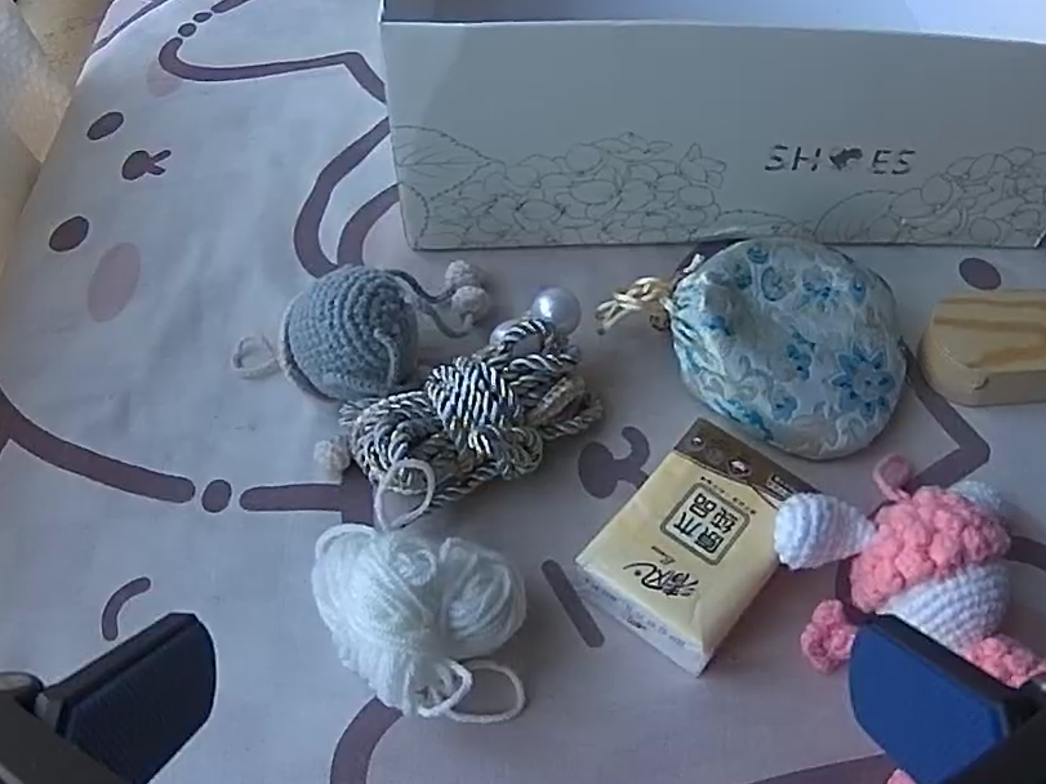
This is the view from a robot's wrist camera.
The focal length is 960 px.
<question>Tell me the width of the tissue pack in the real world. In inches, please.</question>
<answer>2.1</answer>
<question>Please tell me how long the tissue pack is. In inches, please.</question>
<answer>3.0</answer>
